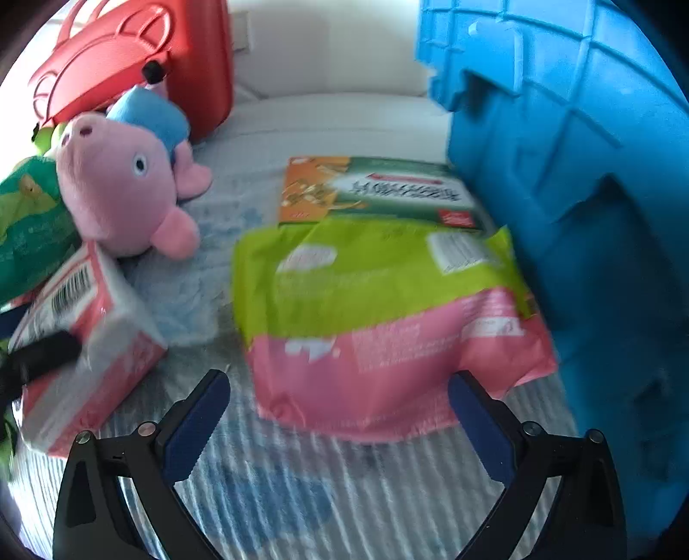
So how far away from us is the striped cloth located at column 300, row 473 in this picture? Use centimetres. 10.1
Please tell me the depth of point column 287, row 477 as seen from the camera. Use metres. 0.099
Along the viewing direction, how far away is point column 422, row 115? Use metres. 0.314
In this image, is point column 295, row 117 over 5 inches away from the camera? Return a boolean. True
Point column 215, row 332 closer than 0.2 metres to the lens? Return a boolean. True
